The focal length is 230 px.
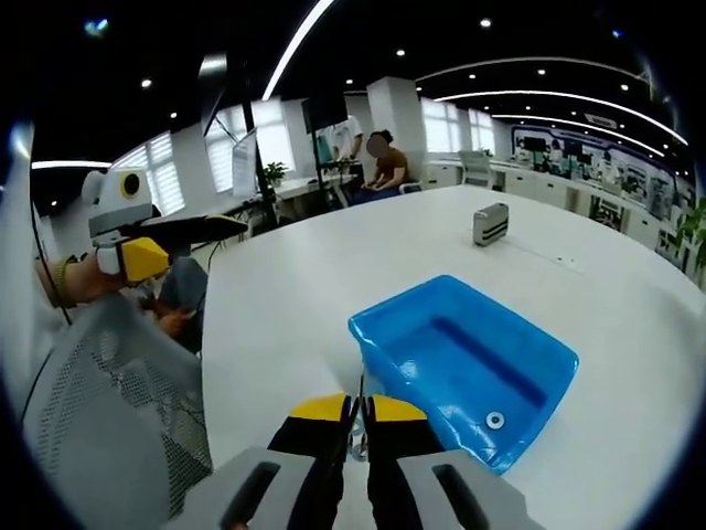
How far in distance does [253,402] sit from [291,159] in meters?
4.386

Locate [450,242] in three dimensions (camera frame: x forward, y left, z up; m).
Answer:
(0.431, -0.187, 0.080)

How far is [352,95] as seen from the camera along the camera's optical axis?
3.452 meters

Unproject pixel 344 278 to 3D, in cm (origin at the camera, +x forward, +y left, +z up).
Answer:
(36.2, 1.8, 0.6)

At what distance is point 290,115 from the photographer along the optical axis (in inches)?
132.00

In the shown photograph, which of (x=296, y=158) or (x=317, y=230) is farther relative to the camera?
(x=296, y=158)

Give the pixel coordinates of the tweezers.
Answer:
(357,428)

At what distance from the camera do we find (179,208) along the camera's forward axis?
10.312 ft

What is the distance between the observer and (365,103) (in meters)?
3.601

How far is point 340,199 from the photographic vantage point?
2237 millimetres

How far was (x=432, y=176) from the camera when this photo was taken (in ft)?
9.727

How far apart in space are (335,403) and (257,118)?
4.613 meters

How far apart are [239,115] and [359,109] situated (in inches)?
88.63

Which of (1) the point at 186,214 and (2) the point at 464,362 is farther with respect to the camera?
(1) the point at 186,214

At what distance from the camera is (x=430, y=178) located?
3.018 meters

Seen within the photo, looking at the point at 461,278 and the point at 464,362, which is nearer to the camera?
the point at 464,362

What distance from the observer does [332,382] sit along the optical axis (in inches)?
7.90

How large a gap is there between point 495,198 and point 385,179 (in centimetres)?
150.9
